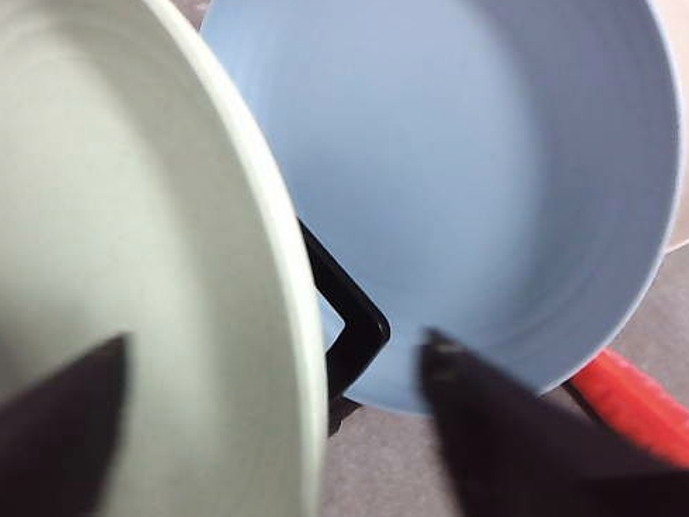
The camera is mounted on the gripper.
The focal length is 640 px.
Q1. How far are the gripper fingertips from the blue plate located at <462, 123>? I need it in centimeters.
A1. 14 centimeters

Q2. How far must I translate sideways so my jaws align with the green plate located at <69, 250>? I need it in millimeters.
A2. left: 60 millimeters

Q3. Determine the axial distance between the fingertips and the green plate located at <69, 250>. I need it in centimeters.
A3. 6 centimeters

